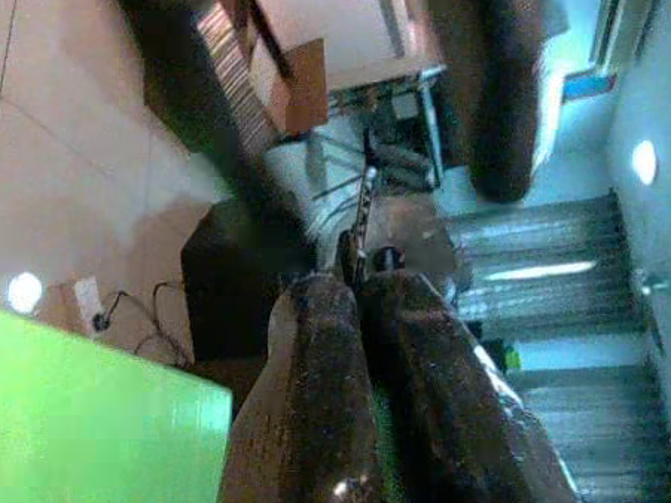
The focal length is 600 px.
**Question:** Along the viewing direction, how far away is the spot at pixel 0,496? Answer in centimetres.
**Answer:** roughly 35.3 cm

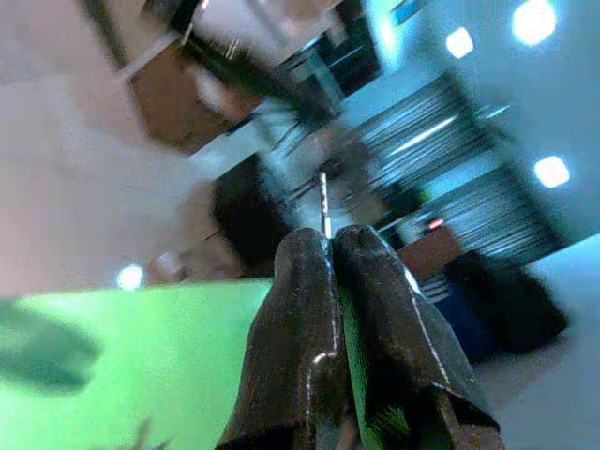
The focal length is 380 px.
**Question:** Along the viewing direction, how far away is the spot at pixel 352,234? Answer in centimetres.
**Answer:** roughly 8.9 cm

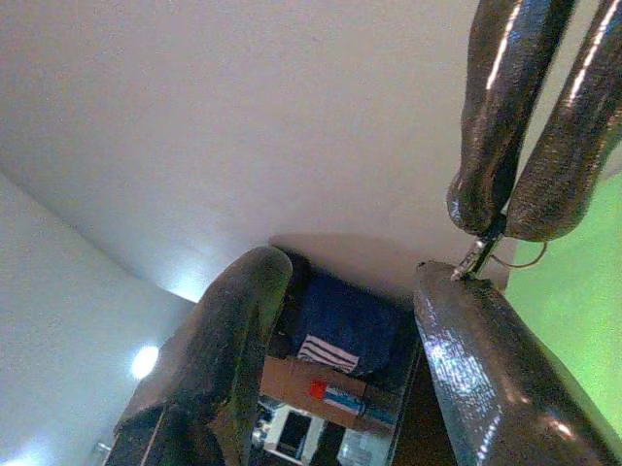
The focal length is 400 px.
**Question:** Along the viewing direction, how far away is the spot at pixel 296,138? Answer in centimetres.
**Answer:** roughly 74.1 cm

